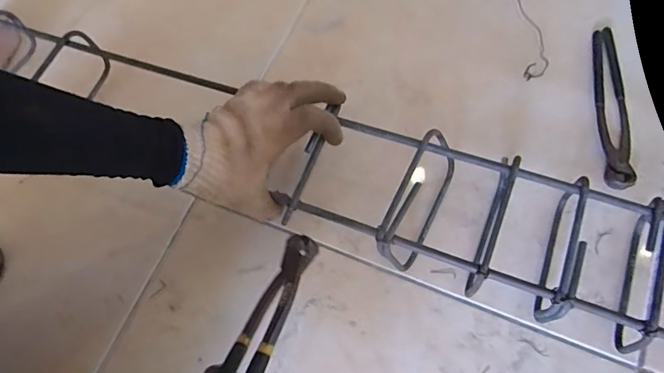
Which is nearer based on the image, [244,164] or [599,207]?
[244,164]

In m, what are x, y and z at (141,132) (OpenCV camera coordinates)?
(-0.167, -0.047, 0.388)

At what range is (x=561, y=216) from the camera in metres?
0.48

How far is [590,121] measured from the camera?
1.735 ft

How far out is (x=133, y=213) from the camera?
1.773 feet

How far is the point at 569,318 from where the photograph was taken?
447 mm

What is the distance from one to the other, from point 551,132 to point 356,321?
31.6 centimetres

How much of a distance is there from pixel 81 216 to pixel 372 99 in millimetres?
387

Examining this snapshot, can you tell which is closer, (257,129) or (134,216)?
(257,129)

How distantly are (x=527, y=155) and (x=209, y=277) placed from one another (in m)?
0.39

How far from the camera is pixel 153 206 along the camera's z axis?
54.0 cm

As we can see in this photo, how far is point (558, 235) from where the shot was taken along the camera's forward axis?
0.48 metres

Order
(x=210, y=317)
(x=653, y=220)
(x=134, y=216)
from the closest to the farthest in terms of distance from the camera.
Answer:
(x=653, y=220) < (x=210, y=317) < (x=134, y=216)

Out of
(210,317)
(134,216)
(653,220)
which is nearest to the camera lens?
(653,220)

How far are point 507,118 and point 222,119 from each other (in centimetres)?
33.5

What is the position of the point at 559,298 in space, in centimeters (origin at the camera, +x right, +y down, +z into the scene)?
(19.5, 9.5, 38.0)

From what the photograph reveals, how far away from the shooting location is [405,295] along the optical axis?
475mm

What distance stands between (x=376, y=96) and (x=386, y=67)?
0.05 meters

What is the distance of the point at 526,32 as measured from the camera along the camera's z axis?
0.58 meters

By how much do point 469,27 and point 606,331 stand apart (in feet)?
1.31

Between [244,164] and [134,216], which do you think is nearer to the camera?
[244,164]

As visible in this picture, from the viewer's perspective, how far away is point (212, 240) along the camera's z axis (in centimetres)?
51.6

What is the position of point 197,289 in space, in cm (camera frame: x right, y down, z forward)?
(-14.9, 11.5, 49.5)
